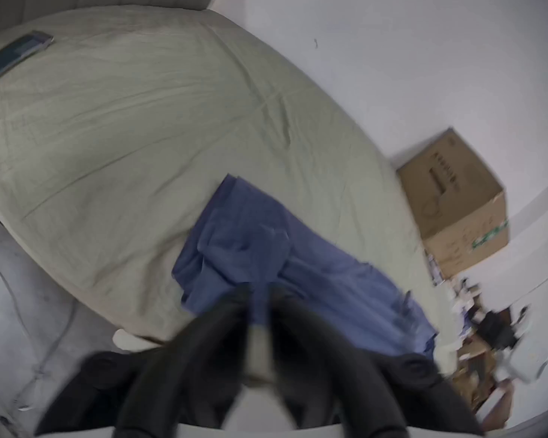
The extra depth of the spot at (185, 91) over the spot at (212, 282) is 3.9 inches.
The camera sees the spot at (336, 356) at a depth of 2.3 inches.
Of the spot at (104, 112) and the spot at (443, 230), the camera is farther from the spot at (443, 230).
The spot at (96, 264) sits 4.8 inches from the camera.
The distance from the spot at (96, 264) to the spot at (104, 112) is 6.8 inches.
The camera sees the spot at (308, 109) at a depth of 23.5 inches.
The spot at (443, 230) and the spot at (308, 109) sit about 32.3 inches from each other.
